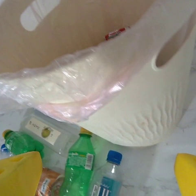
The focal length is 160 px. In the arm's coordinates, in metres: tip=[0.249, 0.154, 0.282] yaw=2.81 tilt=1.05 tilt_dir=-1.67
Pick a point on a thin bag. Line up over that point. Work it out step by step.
Thin bag: pixel (79, 81)
Where the gripper would land: (163, 190)
Offset right in the picture: about -0.015 m
Offset up in the picture: about 0.051 m
Picture right, in the arm's axes = (cos(yaw), sin(yaw)) = (cos(2.81), sin(2.81)) = (-0.946, 0.326)
Picture up, in the arm's axes = (-sin(yaw), cos(yaw)) = (-0.326, -0.946)
Move = offset right * picture right + offset up * picture up = -0.015 * (-0.946, 0.326) + 0.051 * (-0.326, -0.946) = (-0.002, -0.053) m
New position = tip + move = (0.249, 0.154) + (-0.002, -0.053) = (0.247, 0.101) m
Length of the move = sqrt((-0.002)^2 + (-0.053)^2) = 0.053 m
Lined up before the move (within 0.02 m)? 0.053 >= 0.02, so no
